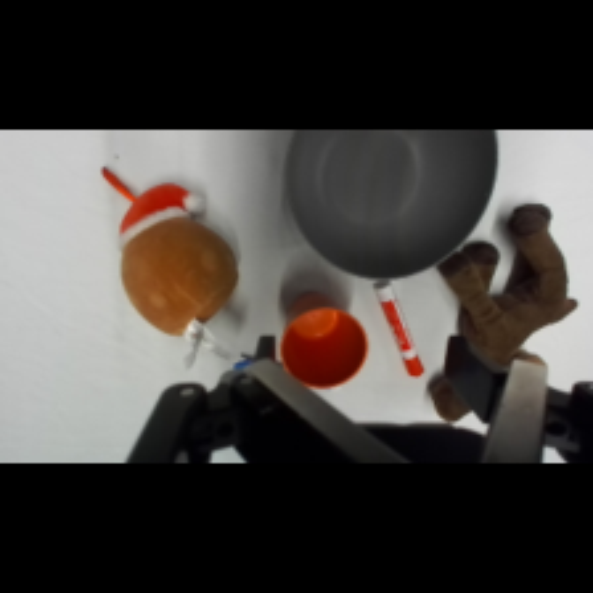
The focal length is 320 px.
Q: For this image, is the camera closer to the spot at (326,364) or not, when compared with the spot at (128,273)? True or false?
A: false
Q: What's the depth of the spot at (250,393) in this frame? Measure in centimeters. Use a full sentence.
A: The spot at (250,393) is at a depth of 10.2 centimetres.
Q: The spot at (43,236) — depth? Measure in centimeters. Use a full sentence.
A: In this image, the depth of the spot at (43,236) is roughly 31.4 centimetres.
